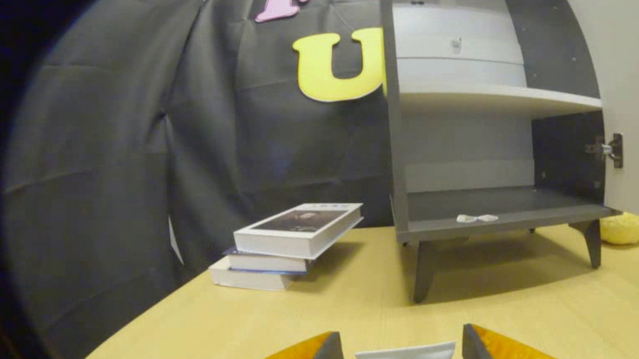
1. If I'm looking through this camera, how far away is the spot at (x=327, y=297) (centimetres)?
Measured from the camera, the spot at (x=327, y=297) is 39.3 cm away.
2. Tell me the distance between the camera and the spot at (x=260, y=131). Answer in centimetres.
The spot at (x=260, y=131) lies at roughly 82.8 cm from the camera.
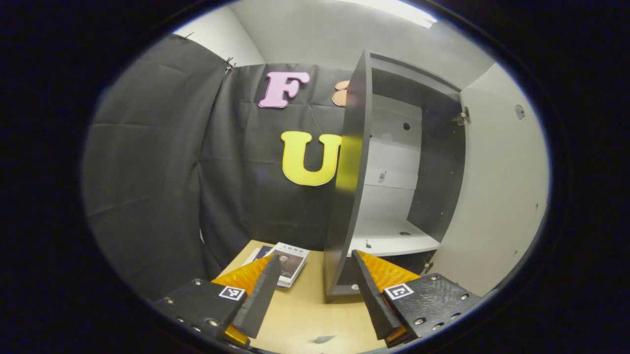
3. If I'm looking through this camera, how far away is the spot at (x=367, y=259) (centimetres)?
Measured from the camera, the spot at (x=367, y=259) is 11.8 cm away.
4. Tell me the distance between the camera and the spot at (x=237, y=289). Answer in centimetres.
The spot at (x=237, y=289) lies at roughly 6.7 cm from the camera.
